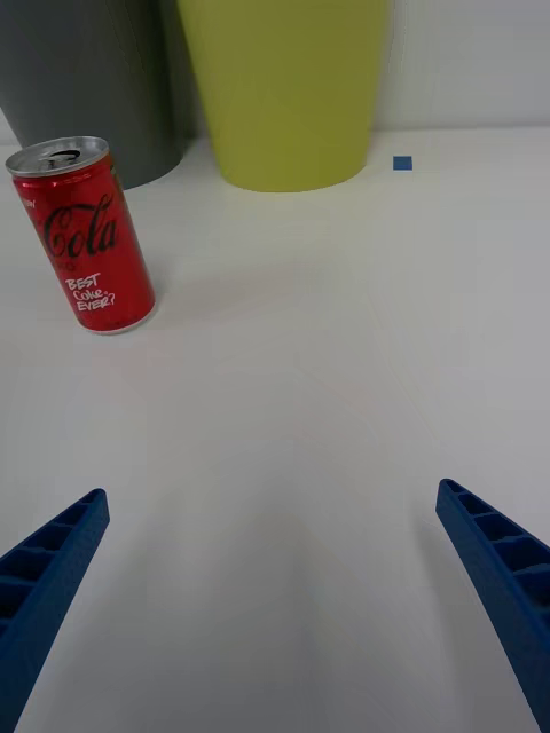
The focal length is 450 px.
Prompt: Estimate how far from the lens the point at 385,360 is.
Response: 9.8 in

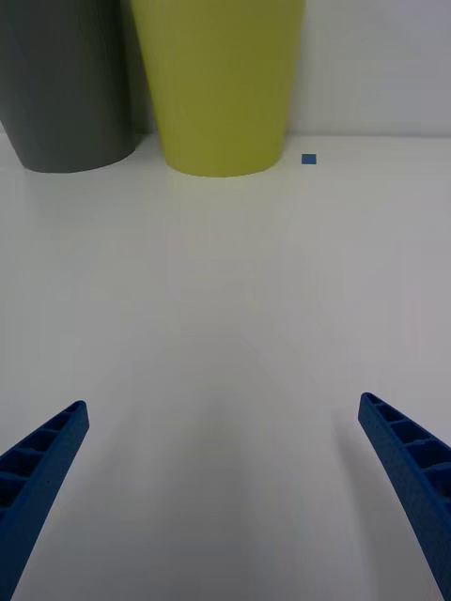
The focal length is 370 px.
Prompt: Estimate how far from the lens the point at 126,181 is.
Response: 17.3 in

